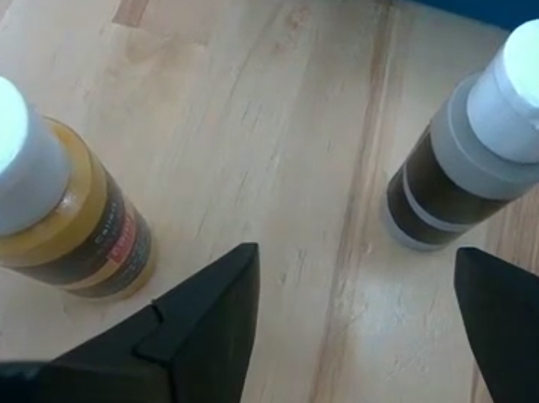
If the arm picks up objects in order from the right of the image to the left, which does it grab first, the yellow-brown bottle at (2, 185) or the dark bottle at (496, 133)?

the dark bottle

Shove the yellow-brown bottle at (2, 185) toward the dark bottle at (496, 133): does it go left or right in this picture?

right

